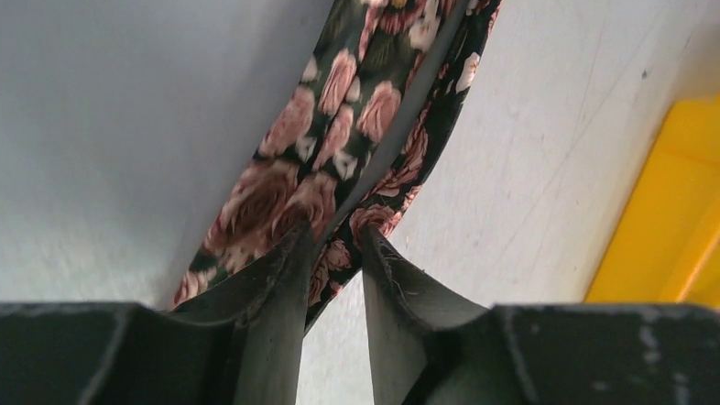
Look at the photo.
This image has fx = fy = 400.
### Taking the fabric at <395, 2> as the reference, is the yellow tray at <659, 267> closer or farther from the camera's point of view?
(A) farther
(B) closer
(A) farther

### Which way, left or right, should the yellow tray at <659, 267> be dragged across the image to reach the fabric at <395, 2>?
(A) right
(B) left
(B) left

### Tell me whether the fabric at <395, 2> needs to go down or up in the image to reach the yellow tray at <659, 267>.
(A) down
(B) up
(A) down

